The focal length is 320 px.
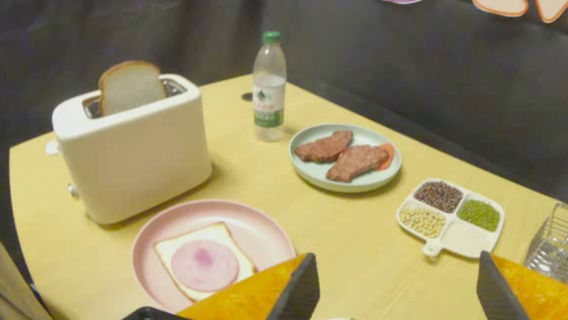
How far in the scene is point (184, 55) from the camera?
3.074ft

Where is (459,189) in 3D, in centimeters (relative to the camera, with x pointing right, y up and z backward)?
(29.4, -6.4, -49.2)

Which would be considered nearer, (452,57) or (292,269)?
(292,269)

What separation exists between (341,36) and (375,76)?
16.6cm

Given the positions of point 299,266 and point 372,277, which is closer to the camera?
point 299,266

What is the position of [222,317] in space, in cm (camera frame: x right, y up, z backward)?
(-2.7, -6.1, -10.0)

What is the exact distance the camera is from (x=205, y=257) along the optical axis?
0.374 metres

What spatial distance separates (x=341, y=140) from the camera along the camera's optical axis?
0.630 meters

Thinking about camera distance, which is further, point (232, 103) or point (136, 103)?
point (232, 103)

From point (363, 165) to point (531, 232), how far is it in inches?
12.71

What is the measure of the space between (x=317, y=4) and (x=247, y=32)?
0.270 meters

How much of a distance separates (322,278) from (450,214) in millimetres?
229

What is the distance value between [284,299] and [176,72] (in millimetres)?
979

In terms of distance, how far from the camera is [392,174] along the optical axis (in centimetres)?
51.6

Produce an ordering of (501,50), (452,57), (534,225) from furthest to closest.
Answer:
(452,57)
(501,50)
(534,225)

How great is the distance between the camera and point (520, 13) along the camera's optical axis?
44.1cm

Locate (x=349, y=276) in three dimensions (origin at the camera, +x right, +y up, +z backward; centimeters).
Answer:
(7.2, -17.1, -38.6)

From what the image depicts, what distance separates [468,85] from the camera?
1.994ft

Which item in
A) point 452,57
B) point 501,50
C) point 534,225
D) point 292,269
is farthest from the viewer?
point 452,57

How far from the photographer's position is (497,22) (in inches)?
19.24

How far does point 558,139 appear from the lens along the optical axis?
485mm

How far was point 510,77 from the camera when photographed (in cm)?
52.1

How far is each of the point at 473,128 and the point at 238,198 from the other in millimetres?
540
